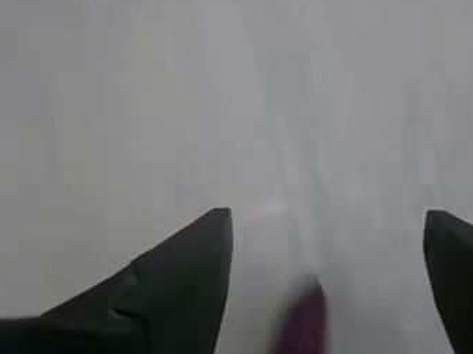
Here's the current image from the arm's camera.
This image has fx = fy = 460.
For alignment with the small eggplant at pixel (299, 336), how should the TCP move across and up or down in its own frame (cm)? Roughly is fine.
left by 1; down by 5
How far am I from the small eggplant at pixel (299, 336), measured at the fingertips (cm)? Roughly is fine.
6
